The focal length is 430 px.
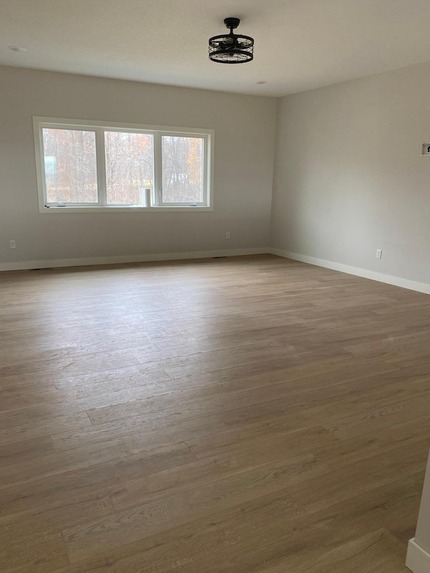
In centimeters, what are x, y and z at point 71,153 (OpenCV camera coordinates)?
(-208, -192, 623)

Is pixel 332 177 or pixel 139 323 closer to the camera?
pixel 139 323

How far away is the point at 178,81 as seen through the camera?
20.3ft

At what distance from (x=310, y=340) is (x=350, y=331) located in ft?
1.52

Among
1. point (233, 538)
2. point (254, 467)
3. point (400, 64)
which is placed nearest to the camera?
point (233, 538)

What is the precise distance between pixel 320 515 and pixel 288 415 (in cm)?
75

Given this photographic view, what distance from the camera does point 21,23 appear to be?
3.93 m

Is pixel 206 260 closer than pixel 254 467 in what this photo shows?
No

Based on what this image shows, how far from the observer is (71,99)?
5.94 meters

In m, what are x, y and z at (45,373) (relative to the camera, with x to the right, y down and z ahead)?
(-1.13, 0.58, 2.87)

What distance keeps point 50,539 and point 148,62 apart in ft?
16.8

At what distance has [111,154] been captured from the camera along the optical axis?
6.45 meters

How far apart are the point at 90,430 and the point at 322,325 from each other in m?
2.40

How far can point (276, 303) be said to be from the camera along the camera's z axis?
4.65m

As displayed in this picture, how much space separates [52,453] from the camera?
2.03 metres

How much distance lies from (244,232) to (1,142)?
400 cm

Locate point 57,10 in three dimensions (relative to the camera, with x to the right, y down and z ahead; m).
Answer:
(-1.33, -2.32, 3.63)

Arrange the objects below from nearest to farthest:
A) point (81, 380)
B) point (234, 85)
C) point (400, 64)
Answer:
point (81, 380), point (400, 64), point (234, 85)

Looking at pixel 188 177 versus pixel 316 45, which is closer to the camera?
pixel 316 45

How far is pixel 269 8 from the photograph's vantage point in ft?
11.7

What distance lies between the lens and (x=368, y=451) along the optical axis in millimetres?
2078

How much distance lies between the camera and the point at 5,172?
19.0ft

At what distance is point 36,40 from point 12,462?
4216 mm
